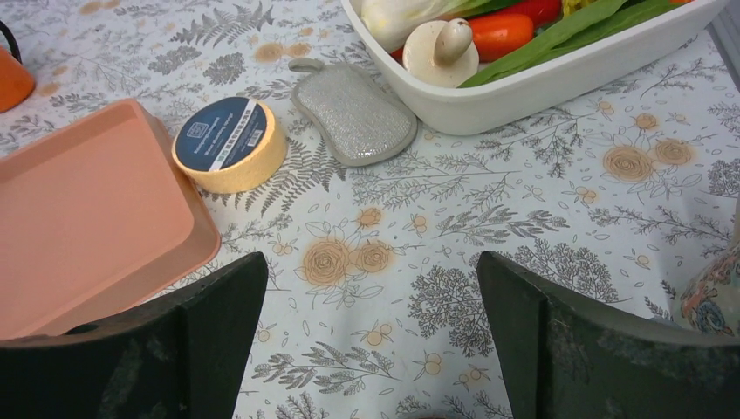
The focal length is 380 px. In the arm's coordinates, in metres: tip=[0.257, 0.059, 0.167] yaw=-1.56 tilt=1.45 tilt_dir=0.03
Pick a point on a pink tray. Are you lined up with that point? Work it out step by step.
Pink tray: at (109, 231)
Spot straight below the gripper: (407, 350)
Gap right in the image ≈ -0.276 m
Gap up in the image ≈ 0.113 m
Image right, in the arm's axes = (cos(yaw), sin(yaw)) = (cos(-1.56), sin(-1.56)) = (0.011, -1.000)
Image up, in the arm's axes = (-sin(yaw), cos(yaw)) = (1.000, 0.011)
Move = gap right · image right + gap up · image up = -0.276 · (0.011, -1.000) + 0.113 · (1.000, 0.011) = (0.110, 0.277) m
Target = tip + move = (0.257, 0.059) + (0.110, 0.277) = (0.367, 0.336) m
Length of the move = √(0.110² + 0.277²) = 0.298 m
Lined up (within 0.02 m)? 0.298 ≥ 0.02, so no
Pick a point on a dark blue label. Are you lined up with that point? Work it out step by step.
Dark blue label: at (219, 135)
Spot straight below the gripper: (407, 350)
Gap right in the image ≈ -0.170 m
Gap up in the image ≈ 0.199 m
Image right, in the arm's axes = (cos(yaw), sin(yaw)) = (cos(-1.56), sin(-1.56)) = (0.011, -1.000)
Image up, in the arm's axes = (-sin(yaw), cos(yaw)) = (1.000, 0.011)
Move = gap right · image right + gap up · image up = -0.170 · (0.011, -1.000) + 0.199 · (1.000, 0.011) = (0.197, 0.172) m
Target = tip + move = (0.257, 0.059) + (0.197, 0.172) = (0.454, 0.231) m
Length of the move = √(0.197² + 0.172²) = 0.262 m
Lined up (within 0.02 m)? 0.262 ≥ 0.02, so no
